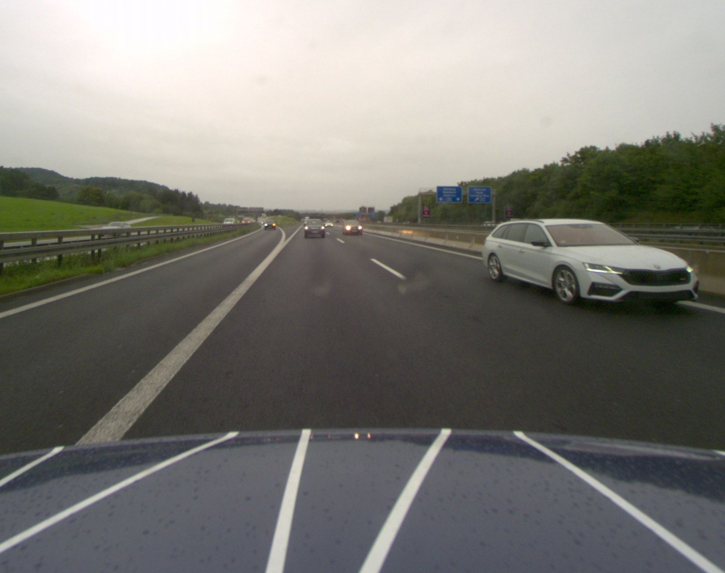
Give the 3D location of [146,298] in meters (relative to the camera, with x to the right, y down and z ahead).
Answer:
(-4.88, 0.27, 8.82)

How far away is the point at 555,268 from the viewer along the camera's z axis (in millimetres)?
8332

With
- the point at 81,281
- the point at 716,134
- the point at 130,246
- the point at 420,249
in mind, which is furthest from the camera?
the point at 716,134

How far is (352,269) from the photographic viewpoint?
540 inches

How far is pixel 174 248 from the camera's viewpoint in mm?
19774

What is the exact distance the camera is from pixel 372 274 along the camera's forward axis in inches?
492

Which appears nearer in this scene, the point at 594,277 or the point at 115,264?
the point at 594,277

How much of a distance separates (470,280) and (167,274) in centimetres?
913

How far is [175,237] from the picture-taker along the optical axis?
22536 millimetres

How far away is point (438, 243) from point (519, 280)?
49.1ft

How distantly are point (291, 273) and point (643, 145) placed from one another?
71.9 meters

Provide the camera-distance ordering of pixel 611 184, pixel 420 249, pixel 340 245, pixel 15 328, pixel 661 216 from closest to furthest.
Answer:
pixel 15 328
pixel 420 249
pixel 340 245
pixel 661 216
pixel 611 184

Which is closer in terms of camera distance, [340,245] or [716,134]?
[340,245]

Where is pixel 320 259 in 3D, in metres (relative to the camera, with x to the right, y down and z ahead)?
(-1.84, -1.12, 16.72)

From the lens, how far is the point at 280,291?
9.62 m

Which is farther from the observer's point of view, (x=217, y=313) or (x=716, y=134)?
(x=716, y=134)

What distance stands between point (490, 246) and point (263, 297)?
5504mm

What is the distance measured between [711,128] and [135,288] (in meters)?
69.7

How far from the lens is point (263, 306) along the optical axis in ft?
26.3

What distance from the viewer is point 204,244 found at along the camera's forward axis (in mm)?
26250

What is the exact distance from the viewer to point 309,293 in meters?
9.38

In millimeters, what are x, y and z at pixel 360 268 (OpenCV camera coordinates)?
(-193, -649, 13767)

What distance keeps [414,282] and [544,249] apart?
10.4ft
